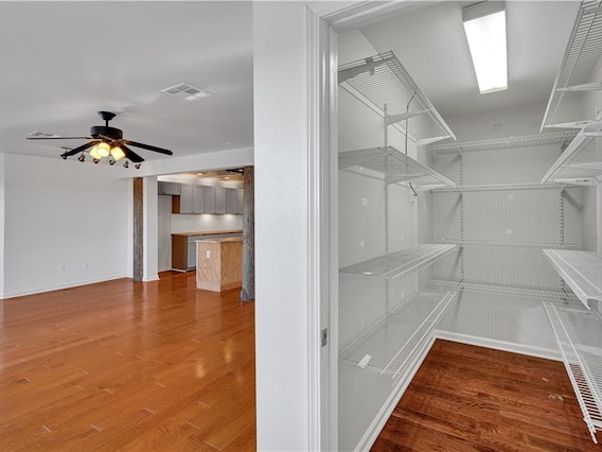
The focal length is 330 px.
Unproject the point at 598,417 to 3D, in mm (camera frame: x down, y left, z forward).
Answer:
(641, -998, 1083)

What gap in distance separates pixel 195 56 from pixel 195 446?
2.50 meters

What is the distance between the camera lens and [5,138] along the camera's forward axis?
4.55 meters

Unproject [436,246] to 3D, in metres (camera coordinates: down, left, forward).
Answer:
(0.20, -1.29, 3.13)

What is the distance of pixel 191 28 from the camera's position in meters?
2.00

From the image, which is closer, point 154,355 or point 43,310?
point 154,355

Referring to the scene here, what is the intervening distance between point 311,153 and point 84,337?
12.3 ft

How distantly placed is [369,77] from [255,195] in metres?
1.00

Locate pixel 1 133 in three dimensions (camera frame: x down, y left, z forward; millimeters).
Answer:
(-1167, 3759, 4286)

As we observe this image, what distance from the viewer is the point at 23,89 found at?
294 cm

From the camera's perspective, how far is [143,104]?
3361 mm

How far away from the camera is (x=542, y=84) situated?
2812 mm

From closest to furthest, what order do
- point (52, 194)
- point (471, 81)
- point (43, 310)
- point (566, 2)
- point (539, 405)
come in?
point (566, 2) → point (539, 405) → point (471, 81) → point (43, 310) → point (52, 194)

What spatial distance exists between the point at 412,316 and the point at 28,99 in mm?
3915

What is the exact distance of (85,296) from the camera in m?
5.49

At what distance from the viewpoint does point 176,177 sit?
797 centimetres

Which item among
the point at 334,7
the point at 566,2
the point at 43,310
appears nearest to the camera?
the point at 334,7

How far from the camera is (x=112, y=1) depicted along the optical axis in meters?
1.75

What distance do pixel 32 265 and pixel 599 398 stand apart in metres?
7.17

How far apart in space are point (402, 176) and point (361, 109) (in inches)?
21.8

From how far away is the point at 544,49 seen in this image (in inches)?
89.4

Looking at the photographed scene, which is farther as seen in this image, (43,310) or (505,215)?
(43,310)

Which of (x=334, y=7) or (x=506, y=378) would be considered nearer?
(x=334, y=7)
